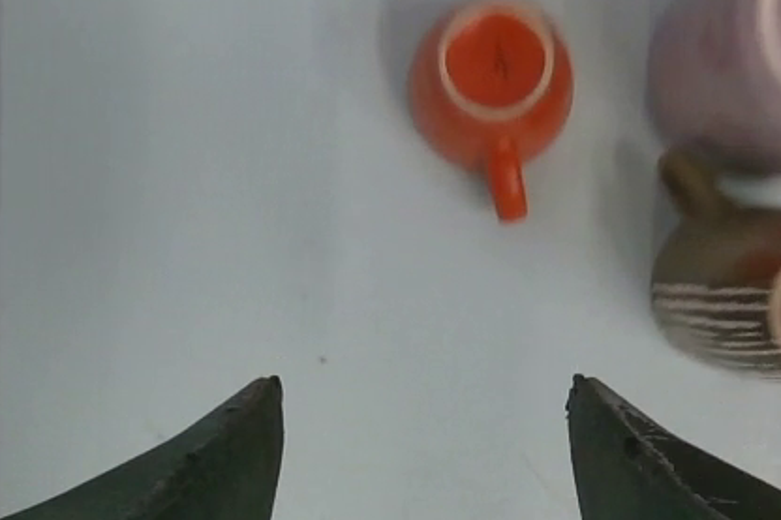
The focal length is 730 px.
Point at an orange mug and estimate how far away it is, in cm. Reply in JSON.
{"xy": [492, 77], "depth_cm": 24.4}
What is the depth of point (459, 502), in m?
0.305
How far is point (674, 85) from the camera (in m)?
0.264
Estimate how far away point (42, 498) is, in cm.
31.5
